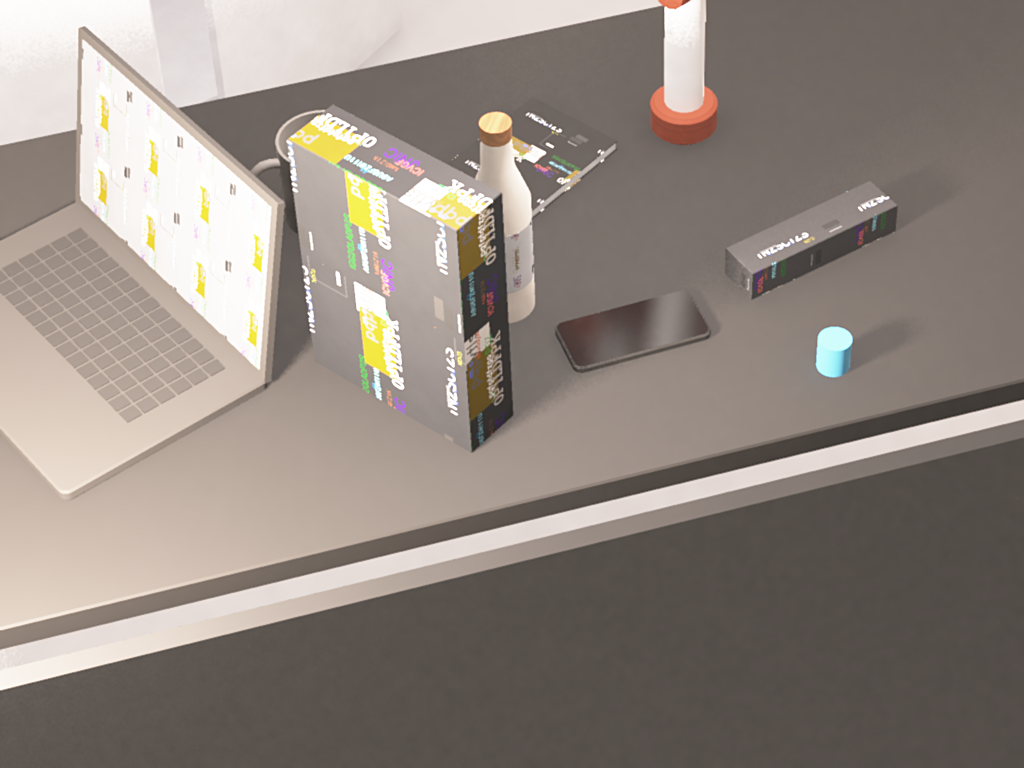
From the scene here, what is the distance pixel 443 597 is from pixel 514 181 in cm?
46.7

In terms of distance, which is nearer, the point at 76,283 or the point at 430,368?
the point at 430,368

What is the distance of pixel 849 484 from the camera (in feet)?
7.52

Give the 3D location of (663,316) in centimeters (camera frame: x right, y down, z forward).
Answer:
(14.8, -6.6, 261.8)

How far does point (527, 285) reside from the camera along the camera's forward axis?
2.61 meters

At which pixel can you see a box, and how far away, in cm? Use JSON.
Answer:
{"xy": [404, 276], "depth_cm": 240.7}

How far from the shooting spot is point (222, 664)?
87.43 inches

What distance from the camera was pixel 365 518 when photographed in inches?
96.81

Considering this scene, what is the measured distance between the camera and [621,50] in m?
2.92

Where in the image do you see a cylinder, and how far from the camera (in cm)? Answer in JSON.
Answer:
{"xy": [834, 351], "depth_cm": 254.0}

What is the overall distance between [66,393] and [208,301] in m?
0.16

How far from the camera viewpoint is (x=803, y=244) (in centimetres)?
264.2

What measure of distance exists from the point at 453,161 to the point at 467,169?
0.02 metres

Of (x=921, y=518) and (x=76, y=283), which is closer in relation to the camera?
(x=921, y=518)

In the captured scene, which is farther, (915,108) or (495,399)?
(915,108)

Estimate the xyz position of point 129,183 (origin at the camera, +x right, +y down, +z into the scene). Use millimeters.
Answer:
(-378, -198, 2654)

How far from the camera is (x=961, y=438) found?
7.608 feet

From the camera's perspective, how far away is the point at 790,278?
265.4cm

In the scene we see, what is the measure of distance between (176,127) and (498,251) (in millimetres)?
366
